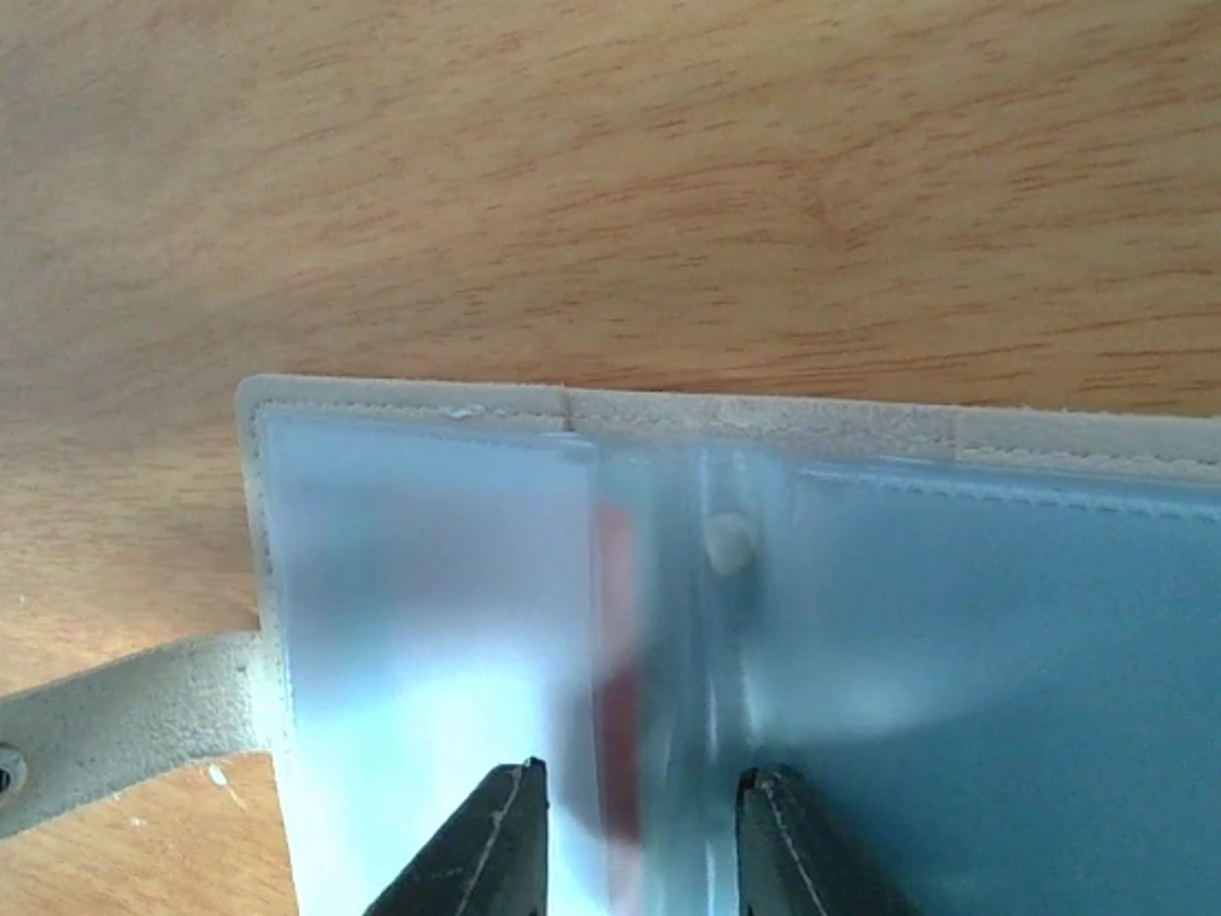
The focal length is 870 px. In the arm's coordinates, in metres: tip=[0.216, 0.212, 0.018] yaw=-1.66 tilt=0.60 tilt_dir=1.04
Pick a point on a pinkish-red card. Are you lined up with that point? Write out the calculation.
Pinkish-red card: at (619, 712)
Where the gripper would land if lowered straight down: (668, 789)
Error right in the image ~ -0.006 m
Error up in the image ~ 0.008 m
Image right, in the arm's axes = (cos(yaw), sin(yaw)) = (cos(-1.66), sin(-1.66)) = (-0.089, -0.996)
Image up, in the arm's axes = (-sin(yaw), cos(yaw)) = (0.996, -0.089)
Move = error right * image right + error up * image up = -0.006 * (-0.089, -0.996) + 0.008 * (0.996, -0.089) = (0.009, 0.005) m
New position = tip + move = (0.216, 0.212) + (0.009, 0.005) = (0.225, 0.217) m
Length of the move = sqrt(0.009**2 + 0.005**2) = 0.010 m
Lined up (within 0.02 m)? 0.010 < 0.02, so yes
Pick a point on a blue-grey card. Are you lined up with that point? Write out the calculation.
Blue-grey card: at (1085, 712)
Where the gripper would land if lowered straight down: (668, 789)
Error right in the image ~ 0.041 m
Error up in the image ~ 0.019 m
Image right, in the arm's axes = (cos(yaw), sin(yaw)) = (cos(-1.66), sin(-1.66)) = (-0.089, -0.996)
Image up, in the arm's axes = (-sin(yaw), cos(yaw)) = (0.996, -0.089)
Move = error right * image right + error up * image up = 0.041 * (-0.089, -0.996) + 0.019 * (0.996, -0.089) = (0.015, -0.043) m
New position = tip + move = (0.216, 0.212) + (0.015, -0.043) = (0.231, 0.169) m
Length of the move = sqrt(0.015**2 + (-0.043)**2) = 0.046 m
Lined up (within 0.02 m)? 0.046 >= 0.02, so no
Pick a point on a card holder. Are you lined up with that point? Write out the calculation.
Card holder: at (427, 555)
Where the gripper would land if lowered straight down: (668, 789)
Error right in the image ~ -0.037 m
Error up in the image ~ 0.022 m
Image right, in the arm's axes = (cos(yaw), sin(yaw)) = (cos(-1.66), sin(-1.66)) = (-0.089, -0.996)
Image up, in the arm's axes = (-sin(yaw), cos(yaw)) = (0.996, -0.089)
Move = error right * image right + error up * image up = -0.037 * (-0.089, -0.996) + 0.022 * (0.996, -0.089) = (0.025, 0.035) m
New position = tip + move = (0.216, 0.212) + (0.025, 0.035) = (0.241, 0.247) m
Length of the move = sqrt(0.025**2 + 0.035**2) = 0.043 m
Lined up (within 0.02 m)? 0.043 >= 0.02, so no
